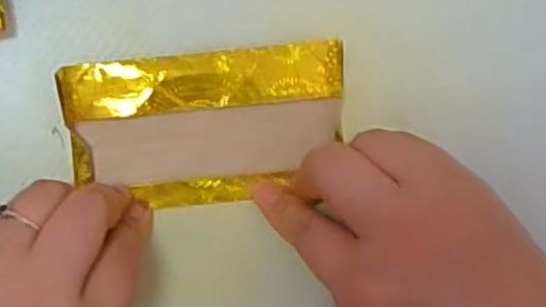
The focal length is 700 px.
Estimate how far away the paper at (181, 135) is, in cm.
33.7
